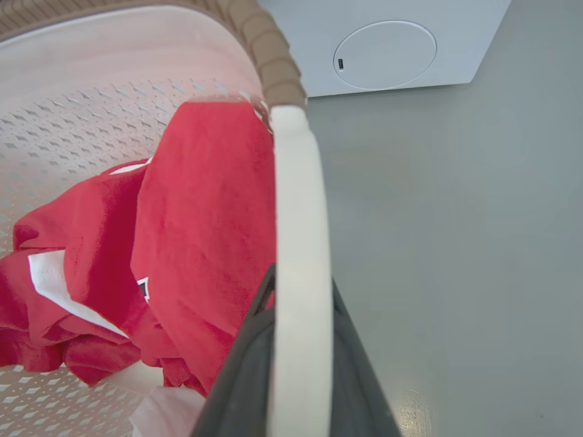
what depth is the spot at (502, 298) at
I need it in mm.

That's 274 mm.

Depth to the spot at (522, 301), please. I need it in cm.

26.8 cm or so.

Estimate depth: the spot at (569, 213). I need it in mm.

268 mm or so.

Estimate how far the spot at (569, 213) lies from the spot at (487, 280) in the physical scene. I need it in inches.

Straight line: 3.8 in.

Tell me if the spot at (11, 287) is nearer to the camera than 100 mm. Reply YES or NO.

NO

